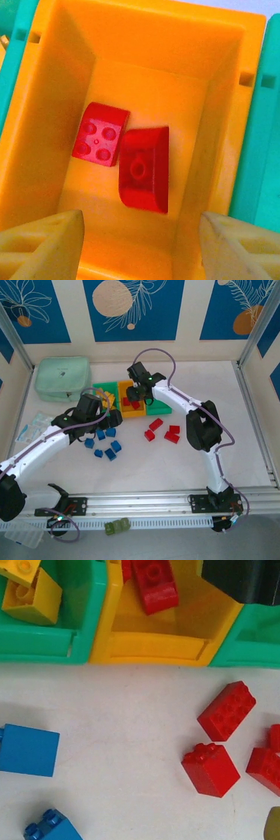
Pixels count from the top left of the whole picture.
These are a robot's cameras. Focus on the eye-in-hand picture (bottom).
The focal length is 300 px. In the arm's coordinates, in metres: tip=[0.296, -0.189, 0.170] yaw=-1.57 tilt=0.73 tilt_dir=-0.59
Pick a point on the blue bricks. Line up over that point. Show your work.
Blue bricks: at (25, 750)
Going straight down, the gripper lands at: (28, 783)
Error right in the image ≈ -0.009 m
Error up in the image ≈ 0.025 m
Image right, in the arm's axes = (cos(yaw), sin(yaw)) = (cos(-1.57), sin(-1.57)) = (0.001, -1.000)
Image up, in the arm's axes = (-sin(yaw), cos(yaw)) = (1.000, 0.001)
Move = error right · image right + error up · image up = -0.009 · (0.001, -1.000) + 0.025 · (1.000, 0.001) = (0.025, 0.009) m
Target = tip + move = (0.296, -0.189) + (0.025, 0.009) = (0.321, -0.180) m
Distance to move = √(0.025² + 0.009²) = 0.027 m
Lined up before moving (within 0.02 m)? 0.027 ≥ 0.02, so no
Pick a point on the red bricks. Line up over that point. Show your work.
Red bricks: at (211, 769)
Going straight down, the gripper lands at: (28, 783)
Error right in the image ≈ 0.155 m
Error up in the image ≈ 0.007 m
Image right, in the arm's axes = (cos(yaw), sin(yaw)) = (cos(-1.57), sin(-1.57)) = (0.001, -1.000)
Image up, in the arm's axes = (-sin(yaw), cos(yaw)) = (1.000, 0.001)
Move = error right · image right + error up · image up = 0.155 · (0.001, -1.000) + 0.007 · (1.000, 0.001) = (0.007, -0.155) m
Target = tip + move = (0.296, -0.189) + (0.007, -0.155) = (0.303, -0.344) m
Distance to move = √(0.007² + (-0.155)²) = 0.155 m
Lined up before moving (within 0.02 m)? 0.155 ≥ 0.02, so no
